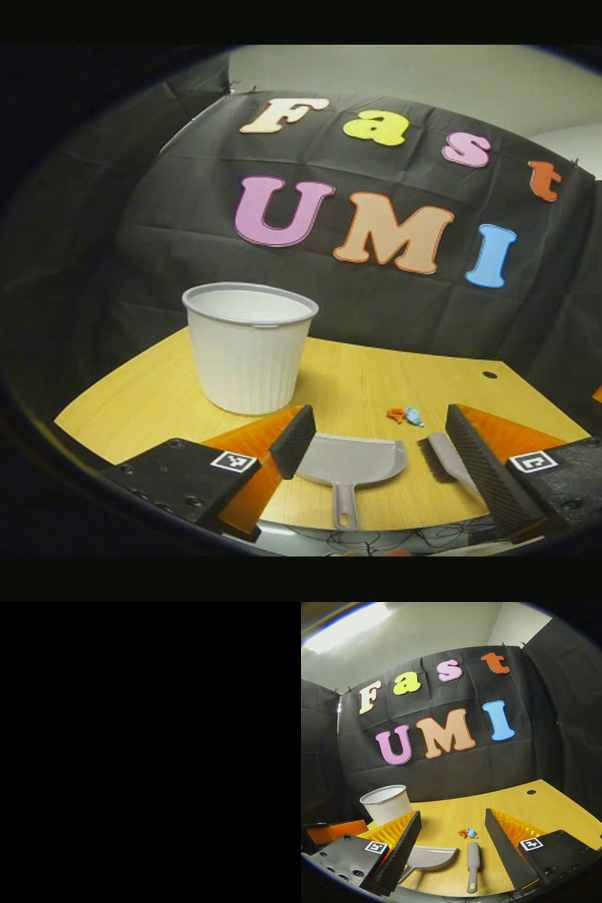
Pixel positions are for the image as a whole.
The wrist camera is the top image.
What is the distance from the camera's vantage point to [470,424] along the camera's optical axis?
92mm

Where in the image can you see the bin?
(249,346)

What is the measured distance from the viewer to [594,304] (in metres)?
0.403

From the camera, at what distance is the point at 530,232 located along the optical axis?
23.35 inches

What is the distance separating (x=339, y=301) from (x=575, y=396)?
2.739 ft

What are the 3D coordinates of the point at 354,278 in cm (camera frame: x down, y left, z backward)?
(-7.5, -15.6, -77.3)

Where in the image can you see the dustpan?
(351,462)

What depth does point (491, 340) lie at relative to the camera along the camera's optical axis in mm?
681

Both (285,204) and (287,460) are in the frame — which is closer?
(287,460)

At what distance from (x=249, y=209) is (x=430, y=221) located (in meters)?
0.571

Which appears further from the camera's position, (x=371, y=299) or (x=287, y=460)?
(x=371, y=299)

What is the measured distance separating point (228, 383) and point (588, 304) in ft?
3.135

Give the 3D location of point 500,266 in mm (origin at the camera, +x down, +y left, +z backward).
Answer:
(-130, -610, -646)

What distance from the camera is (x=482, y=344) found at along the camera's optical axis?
2.272 ft

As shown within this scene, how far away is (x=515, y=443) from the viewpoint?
0.064 metres

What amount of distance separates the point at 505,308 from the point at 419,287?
0.304 meters

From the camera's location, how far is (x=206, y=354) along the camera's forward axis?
0.389 meters

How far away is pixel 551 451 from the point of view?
43 mm

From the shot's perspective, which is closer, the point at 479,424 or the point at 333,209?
the point at 479,424
